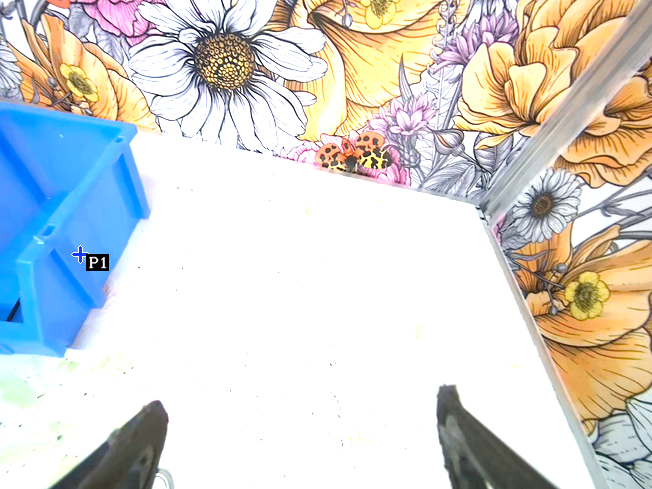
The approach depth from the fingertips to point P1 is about 177 millimetres.
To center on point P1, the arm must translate left.
